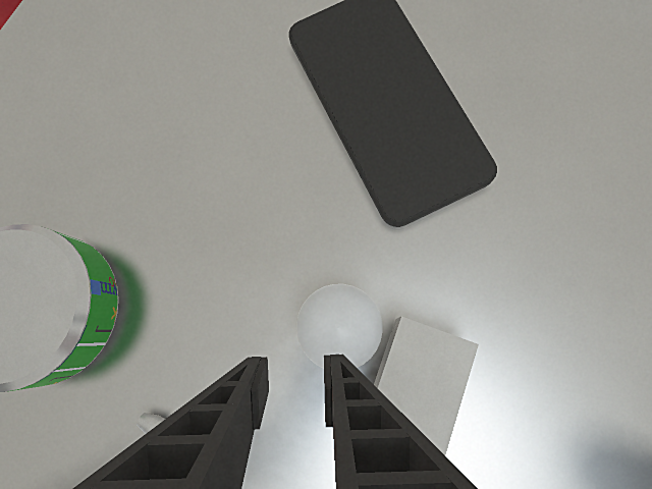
Of the two, the spot at x=636, y=13 and the ball located at x=339, y=324, the one nearest the camera is the ball located at x=339, y=324.
Looking at the phone located at x=391, y=109 and the block located at x=426, y=377, what sits nearer the lens is the block.
Between the spot at x=544, y=40 and the spot at x=573, y=434, the more distant from the lens is the spot at x=544, y=40.
The camera sees the can located at x=51, y=306 at a depth of 21.4 cm.
